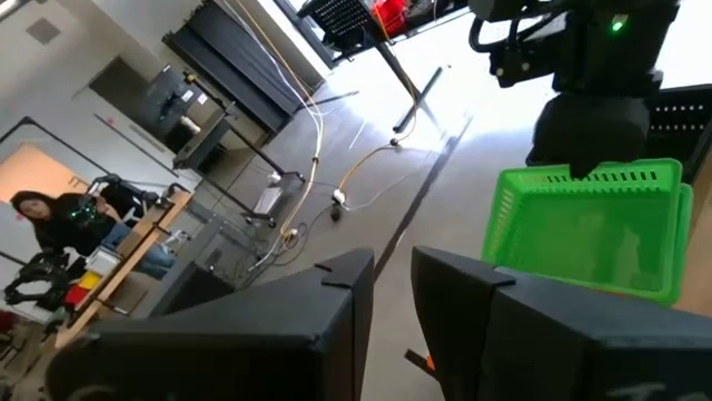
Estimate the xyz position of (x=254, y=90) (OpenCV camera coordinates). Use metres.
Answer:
(-1.004, -1.066, 3.450)

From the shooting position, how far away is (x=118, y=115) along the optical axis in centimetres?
312.9

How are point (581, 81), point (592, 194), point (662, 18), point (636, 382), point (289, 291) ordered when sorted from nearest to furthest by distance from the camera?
1. point (636, 382)
2. point (289, 291)
3. point (662, 18)
4. point (581, 81)
5. point (592, 194)

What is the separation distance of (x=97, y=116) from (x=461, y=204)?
3.452 m

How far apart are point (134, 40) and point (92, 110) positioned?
716 mm

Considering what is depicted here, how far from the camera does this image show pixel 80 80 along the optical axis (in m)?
3.003

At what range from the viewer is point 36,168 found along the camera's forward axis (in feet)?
9.392

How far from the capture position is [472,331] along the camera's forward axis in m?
0.066

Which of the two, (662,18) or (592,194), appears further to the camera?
(592,194)

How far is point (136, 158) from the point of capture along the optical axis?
3182mm

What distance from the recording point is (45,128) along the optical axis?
2.891 meters

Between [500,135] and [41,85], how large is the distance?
365.3 centimetres

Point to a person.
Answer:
[46, 217]

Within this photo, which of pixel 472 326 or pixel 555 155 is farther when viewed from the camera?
pixel 555 155

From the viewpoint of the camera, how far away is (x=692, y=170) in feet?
1.222

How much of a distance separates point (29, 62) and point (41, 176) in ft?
2.970

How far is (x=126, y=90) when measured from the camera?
3.154m

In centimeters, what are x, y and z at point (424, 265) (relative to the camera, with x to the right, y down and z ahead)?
(1.6, 1.6, 9.0)
